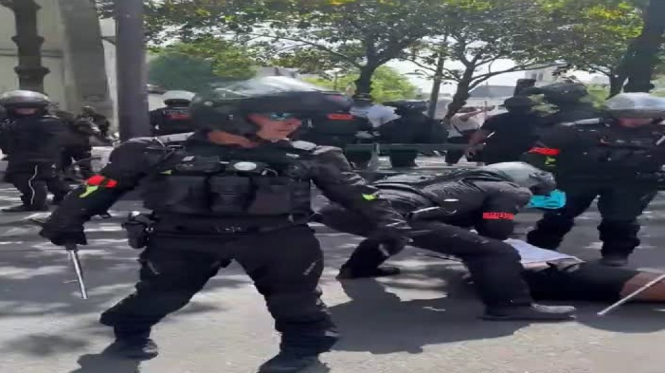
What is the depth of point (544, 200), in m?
6.891
